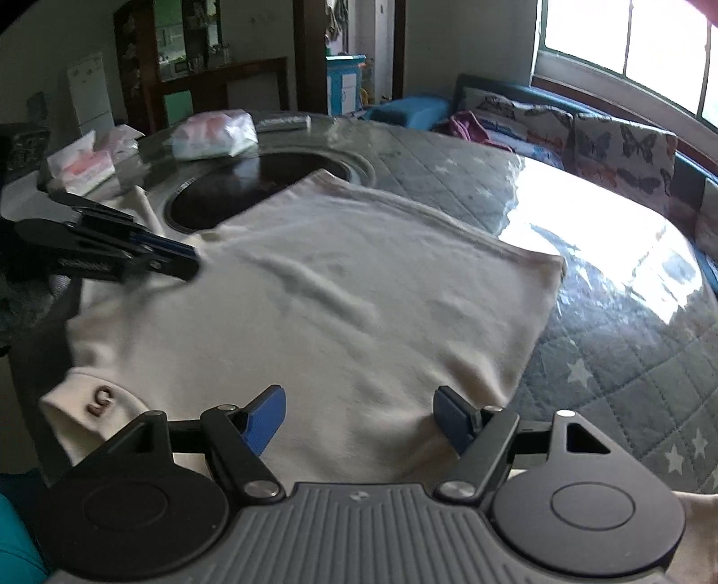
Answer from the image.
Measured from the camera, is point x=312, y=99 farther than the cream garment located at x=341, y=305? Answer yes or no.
Yes
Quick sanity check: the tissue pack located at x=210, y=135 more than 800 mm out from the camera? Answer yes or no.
No
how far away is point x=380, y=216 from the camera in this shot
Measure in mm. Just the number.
300
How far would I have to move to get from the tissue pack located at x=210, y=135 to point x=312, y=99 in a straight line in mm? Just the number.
2181
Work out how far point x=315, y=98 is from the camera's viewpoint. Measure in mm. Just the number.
2163
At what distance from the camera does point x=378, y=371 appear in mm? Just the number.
183
